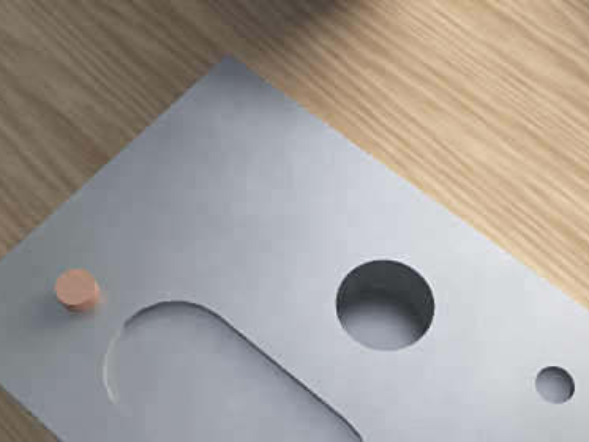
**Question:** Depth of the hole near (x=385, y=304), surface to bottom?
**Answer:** 2.6 cm

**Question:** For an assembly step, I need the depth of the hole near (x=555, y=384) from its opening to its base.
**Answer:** 0.5 cm

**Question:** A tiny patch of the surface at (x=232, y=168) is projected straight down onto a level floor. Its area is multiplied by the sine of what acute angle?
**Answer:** 90°

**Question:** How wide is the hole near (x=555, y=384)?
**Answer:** 1.3 cm

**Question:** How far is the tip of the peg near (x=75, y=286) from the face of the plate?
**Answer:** 0.7 cm

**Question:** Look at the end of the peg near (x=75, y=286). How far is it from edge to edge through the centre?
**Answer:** 1.3 cm

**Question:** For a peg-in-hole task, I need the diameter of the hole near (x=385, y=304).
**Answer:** 3.4 cm

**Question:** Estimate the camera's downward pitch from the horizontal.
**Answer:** 62°

